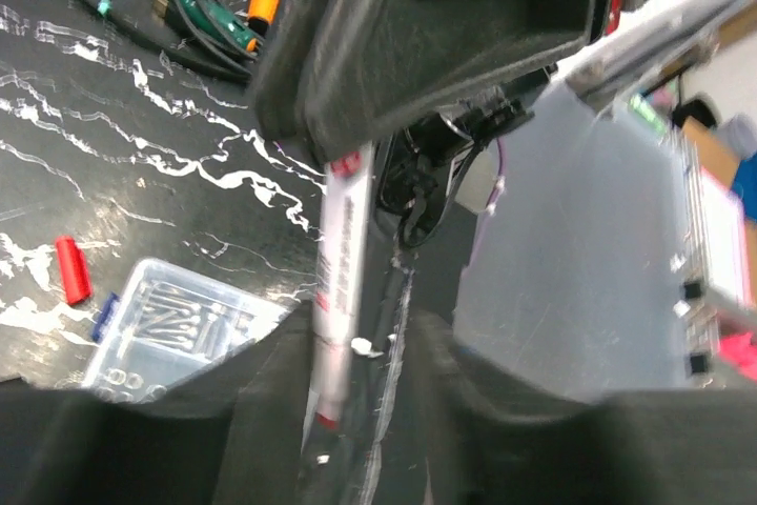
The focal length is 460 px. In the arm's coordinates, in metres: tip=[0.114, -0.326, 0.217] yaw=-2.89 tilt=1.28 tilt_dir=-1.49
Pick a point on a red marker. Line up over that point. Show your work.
Red marker: at (70, 258)
Going straight down, the gripper lands at: (221, 370)
Gap right in the picture ≈ -0.103 m
Gap up in the picture ≈ 0.062 m
Picture right, in the arm's axes = (cos(yaw), sin(yaw)) = (cos(-2.89), sin(-2.89)) = (-0.969, -0.249)
Picture up, in the arm's axes = (-sin(yaw), cos(yaw)) = (0.249, -0.969)
Move = gap right · picture right + gap up · picture up = -0.103 · (-0.969, -0.249) + 0.062 · (0.249, -0.969) = (0.115, -0.034) m
Target = tip + move = (0.114, -0.326) + (0.115, -0.034) = (0.229, -0.360) m
Length of the move = √(0.115² + (-0.034)²) = 0.120 m
Lined up before moving (within 0.02 m)? 0.120 ≥ 0.02, so no
